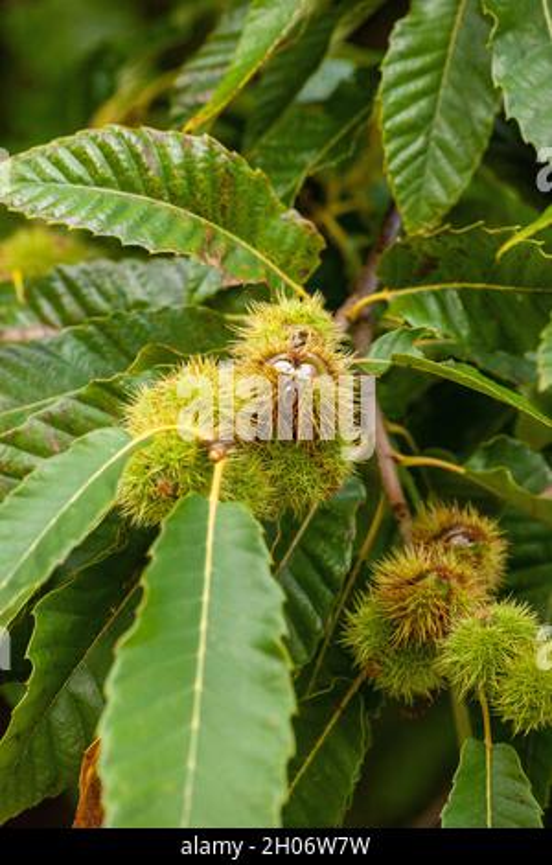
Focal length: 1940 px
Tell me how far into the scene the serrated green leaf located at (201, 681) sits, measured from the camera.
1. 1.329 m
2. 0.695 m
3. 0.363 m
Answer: 2. 0.695 m
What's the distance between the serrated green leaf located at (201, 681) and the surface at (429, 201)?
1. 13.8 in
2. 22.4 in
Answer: 1. 13.8 in
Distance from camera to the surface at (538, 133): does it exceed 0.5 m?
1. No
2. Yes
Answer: 2. Yes
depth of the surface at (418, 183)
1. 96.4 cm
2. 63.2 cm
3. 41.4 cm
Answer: 1. 96.4 cm
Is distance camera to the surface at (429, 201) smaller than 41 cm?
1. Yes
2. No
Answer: 2. No
